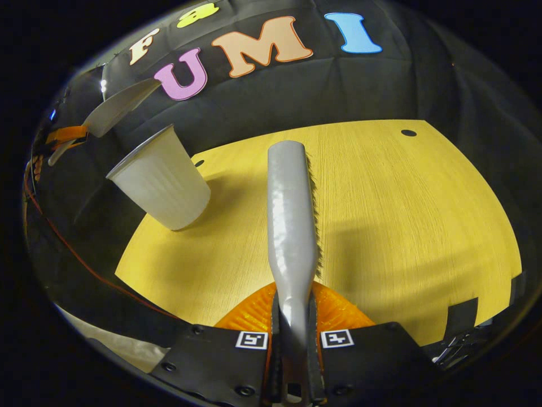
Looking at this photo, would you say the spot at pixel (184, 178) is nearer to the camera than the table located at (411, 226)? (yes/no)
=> no
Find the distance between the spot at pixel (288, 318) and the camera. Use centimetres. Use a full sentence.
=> In this image, the depth of the spot at pixel (288, 318) is roughly 8.8 centimetres.
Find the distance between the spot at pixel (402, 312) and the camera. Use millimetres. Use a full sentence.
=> The spot at pixel (402, 312) sits 143 millimetres from the camera.
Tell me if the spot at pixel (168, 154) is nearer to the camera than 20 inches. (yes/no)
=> yes
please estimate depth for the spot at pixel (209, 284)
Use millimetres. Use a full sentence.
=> Relative to the camera, the spot at pixel (209, 284) sits at a depth of 267 millimetres.
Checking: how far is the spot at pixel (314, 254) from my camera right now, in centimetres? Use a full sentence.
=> The spot at pixel (314, 254) has a depth from the camera of 11.0 centimetres.
